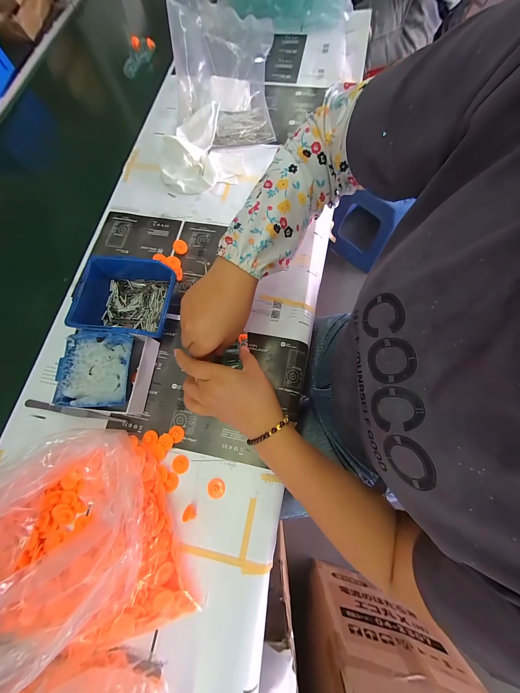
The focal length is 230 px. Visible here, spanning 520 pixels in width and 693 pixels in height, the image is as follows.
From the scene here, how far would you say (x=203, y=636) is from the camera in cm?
28.4

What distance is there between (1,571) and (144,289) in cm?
38.2

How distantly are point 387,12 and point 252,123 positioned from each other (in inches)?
31.69

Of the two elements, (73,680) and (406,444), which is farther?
(73,680)

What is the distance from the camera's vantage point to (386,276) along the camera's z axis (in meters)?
0.21

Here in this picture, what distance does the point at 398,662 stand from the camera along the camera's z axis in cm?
53.0

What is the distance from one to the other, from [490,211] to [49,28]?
1218mm

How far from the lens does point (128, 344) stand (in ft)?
1.10

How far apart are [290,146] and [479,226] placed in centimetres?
21.7

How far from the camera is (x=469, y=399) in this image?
0.479 feet

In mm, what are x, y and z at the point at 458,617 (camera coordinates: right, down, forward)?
(147, 201, 173)

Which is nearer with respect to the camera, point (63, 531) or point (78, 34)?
point (63, 531)

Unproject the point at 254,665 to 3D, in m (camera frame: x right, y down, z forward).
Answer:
(-0.006, 0.363, 0.265)

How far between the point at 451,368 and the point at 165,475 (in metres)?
0.33

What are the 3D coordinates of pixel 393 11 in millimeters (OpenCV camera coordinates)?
(428, -1074, 749)

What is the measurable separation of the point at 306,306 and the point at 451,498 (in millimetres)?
277

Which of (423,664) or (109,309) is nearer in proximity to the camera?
(109,309)

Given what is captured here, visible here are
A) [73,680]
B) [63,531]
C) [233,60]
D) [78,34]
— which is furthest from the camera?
[78,34]

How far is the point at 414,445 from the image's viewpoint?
169mm

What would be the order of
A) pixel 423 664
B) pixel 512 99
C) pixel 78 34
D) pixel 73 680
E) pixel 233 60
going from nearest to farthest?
pixel 512 99
pixel 73 680
pixel 233 60
pixel 423 664
pixel 78 34

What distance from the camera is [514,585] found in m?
0.13

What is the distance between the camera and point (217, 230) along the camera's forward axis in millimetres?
419

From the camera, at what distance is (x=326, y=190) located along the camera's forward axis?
278 mm
